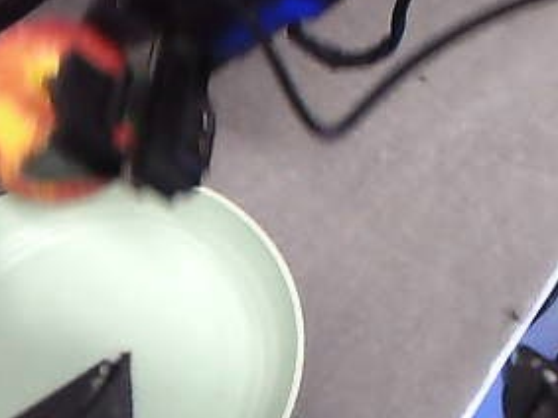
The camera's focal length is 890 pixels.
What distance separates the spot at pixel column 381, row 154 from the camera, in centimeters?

52.4 centimeters

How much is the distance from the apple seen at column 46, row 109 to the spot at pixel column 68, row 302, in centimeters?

13.9 centimeters

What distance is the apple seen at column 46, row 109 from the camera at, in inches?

14.3 inches

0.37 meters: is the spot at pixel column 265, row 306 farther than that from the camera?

yes

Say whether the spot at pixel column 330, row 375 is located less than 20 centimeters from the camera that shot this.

no

